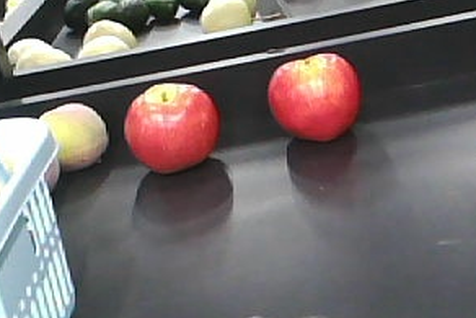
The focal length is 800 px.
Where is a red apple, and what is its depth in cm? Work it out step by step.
Location: (173, 119)
Edge pixels: (124, 128), (219, 128)
Size in the image = 219 - 124 = 95 px
Real size ≈ 9.7 cm
Distance = focal length × real size / size in the image = 800 × 9.7 / 95 = 81.7 cm
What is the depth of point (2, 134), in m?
0.611
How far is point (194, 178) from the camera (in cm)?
83.6
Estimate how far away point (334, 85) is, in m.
0.825
